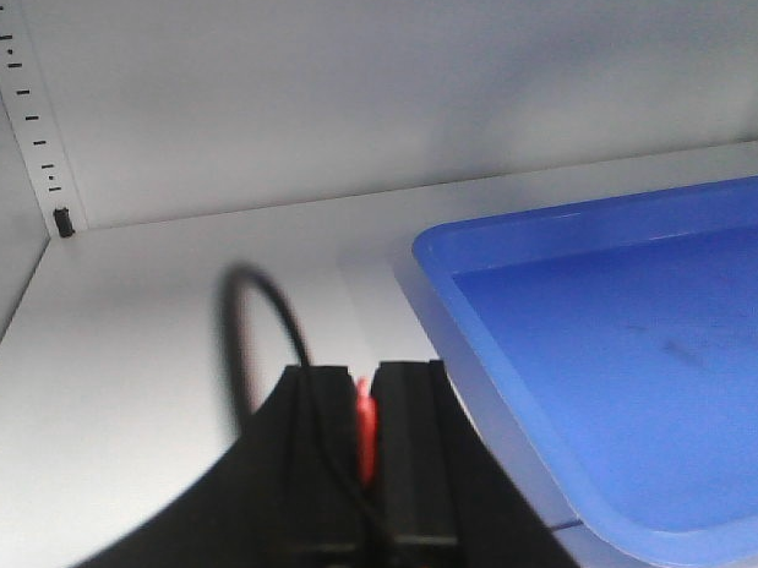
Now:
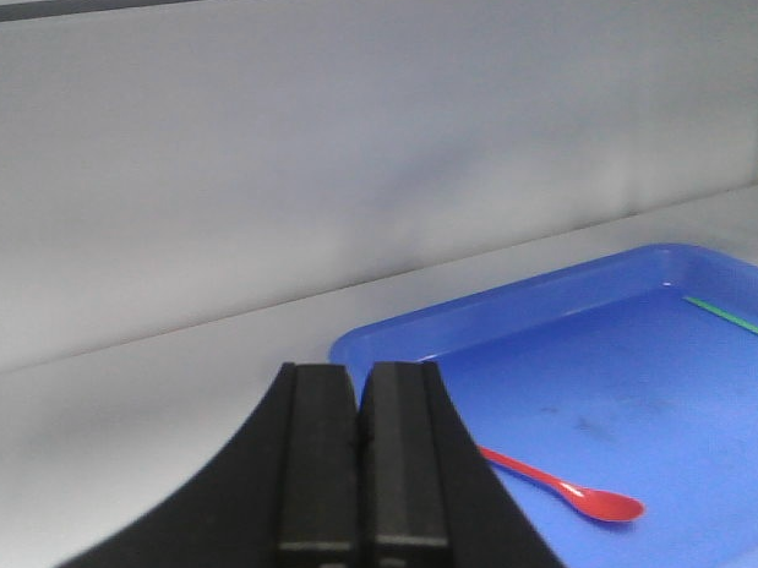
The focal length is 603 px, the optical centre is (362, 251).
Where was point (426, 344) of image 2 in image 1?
[513, 249]
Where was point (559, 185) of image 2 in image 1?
[677, 99]
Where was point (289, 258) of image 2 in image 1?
[379, 148]
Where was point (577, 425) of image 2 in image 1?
[664, 346]
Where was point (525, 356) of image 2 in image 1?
[616, 273]
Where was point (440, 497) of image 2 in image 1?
on the gripper
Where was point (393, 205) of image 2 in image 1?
[494, 102]
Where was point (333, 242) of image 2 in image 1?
[425, 136]
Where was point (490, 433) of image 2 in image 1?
[571, 342]
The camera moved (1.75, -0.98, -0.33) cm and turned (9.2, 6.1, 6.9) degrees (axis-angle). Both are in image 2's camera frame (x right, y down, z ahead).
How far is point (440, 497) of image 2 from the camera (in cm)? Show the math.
Same point in image 1: it moves with the camera, so can't triangulate
Depth ≈ 7.8 cm
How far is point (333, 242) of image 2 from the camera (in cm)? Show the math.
Same point in image 1: (425, 136)
Lens distortion: small
With the camera's turn undone = (425, 136) rotated by (-9.2, -6.1, -6.9) degrees = (352, 232)
Shift in x = 352 - 333 = 19 px
Pixels from centre = 352 - 362 = -10 px
Depth = (focal length · move right - pixels from centre · move ahead) / shift = (603 · 1.75 - (-10) · (-0.33)) / 19 = (1055.25 - 3.3) / 19 = 1051.95 / 19 = 55.4 cm
